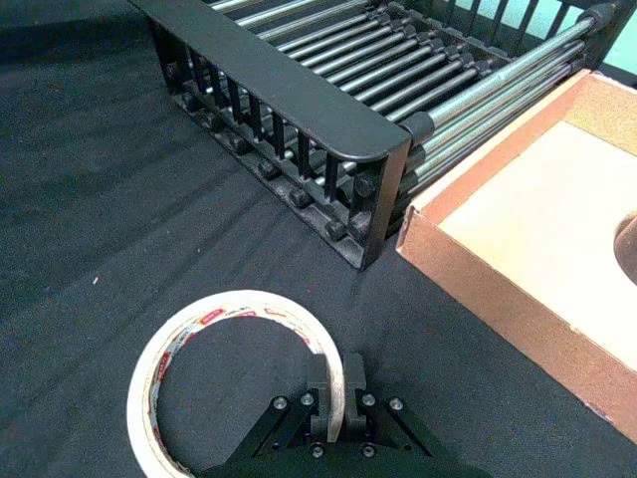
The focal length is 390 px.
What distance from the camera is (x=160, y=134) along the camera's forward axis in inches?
11.26

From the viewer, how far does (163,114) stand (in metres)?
0.301

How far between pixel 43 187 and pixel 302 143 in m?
0.174

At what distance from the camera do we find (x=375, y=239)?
0.198 meters

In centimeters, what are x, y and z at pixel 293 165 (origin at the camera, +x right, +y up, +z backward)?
(-1.7, 4.8, -23.6)

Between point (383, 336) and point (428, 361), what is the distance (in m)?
0.024

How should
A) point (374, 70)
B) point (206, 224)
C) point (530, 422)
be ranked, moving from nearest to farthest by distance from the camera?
point (530, 422) < point (206, 224) < point (374, 70)

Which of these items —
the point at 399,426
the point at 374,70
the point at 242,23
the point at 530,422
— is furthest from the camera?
the point at 374,70

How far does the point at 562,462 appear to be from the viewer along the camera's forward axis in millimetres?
162

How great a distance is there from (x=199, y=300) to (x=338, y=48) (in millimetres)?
253

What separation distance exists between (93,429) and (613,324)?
0.828 ft

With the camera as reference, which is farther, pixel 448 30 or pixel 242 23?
pixel 448 30

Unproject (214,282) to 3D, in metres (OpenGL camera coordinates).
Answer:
(-0.057, -0.020, -0.211)

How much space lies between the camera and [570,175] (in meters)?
0.266

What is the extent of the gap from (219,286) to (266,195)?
0.231ft

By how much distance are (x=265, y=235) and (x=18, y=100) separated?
246mm

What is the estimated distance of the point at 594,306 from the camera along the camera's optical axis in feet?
0.674

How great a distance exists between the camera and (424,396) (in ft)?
0.581

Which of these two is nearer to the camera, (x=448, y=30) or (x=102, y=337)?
(x=102, y=337)

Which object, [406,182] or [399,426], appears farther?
[406,182]

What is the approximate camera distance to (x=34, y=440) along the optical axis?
162 mm

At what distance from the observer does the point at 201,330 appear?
0.194 metres

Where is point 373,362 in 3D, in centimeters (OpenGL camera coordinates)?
(2.5, -5.6, -18.6)
